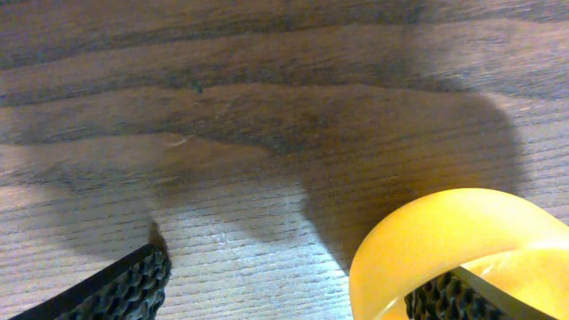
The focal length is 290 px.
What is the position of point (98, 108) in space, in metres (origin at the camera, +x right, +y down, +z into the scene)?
(-0.049, -0.013, 0.074)

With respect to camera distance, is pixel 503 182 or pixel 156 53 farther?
pixel 503 182

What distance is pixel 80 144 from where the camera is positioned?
0.08m

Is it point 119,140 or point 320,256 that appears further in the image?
point 320,256

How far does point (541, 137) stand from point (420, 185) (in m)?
0.04

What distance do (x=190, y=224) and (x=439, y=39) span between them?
87 millimetres

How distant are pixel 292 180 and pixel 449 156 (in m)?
0.05

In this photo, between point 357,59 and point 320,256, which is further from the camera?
point 320,256

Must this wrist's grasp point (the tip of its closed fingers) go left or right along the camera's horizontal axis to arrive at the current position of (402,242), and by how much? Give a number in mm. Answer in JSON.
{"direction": "right", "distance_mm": 31}

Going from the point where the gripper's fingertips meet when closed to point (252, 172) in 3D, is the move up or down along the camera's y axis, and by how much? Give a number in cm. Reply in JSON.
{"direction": "up", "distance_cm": 3.0}

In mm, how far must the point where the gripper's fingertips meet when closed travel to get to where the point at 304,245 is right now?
9

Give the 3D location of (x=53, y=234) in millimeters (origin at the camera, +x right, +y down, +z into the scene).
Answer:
(-73, 23, 89)

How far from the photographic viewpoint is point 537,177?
0.09 metres

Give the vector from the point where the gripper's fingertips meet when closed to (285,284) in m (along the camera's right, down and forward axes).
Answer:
(0.000, 0.011, 0.008)

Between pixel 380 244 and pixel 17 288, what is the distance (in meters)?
0.12

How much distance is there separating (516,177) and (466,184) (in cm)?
1.6

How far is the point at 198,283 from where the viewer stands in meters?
0.10

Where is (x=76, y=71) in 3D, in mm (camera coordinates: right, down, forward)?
(-52, -22, 70)

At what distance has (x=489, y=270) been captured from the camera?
94mm

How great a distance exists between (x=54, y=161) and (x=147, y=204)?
0.03 metres

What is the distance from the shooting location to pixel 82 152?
79mm

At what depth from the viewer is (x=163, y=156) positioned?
81 millimetres

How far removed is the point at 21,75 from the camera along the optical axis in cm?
7.0

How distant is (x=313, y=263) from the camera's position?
0.10 metres

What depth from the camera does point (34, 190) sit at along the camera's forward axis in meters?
0.08
